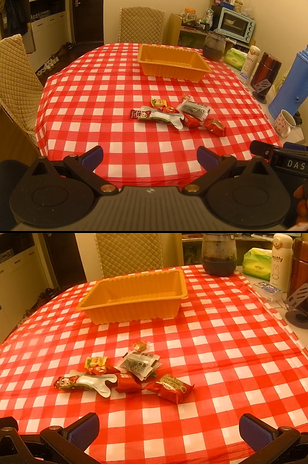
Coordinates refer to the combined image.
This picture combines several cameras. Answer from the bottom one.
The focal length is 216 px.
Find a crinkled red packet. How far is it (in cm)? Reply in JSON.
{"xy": [174, 387], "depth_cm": 32.1}
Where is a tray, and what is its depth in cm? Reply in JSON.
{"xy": [135, 314], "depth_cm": 50.3}
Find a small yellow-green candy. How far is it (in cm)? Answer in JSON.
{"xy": [95, 362], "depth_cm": 40.6}
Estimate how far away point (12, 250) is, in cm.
202.9
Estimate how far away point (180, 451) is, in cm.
26.9
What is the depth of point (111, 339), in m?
0.477
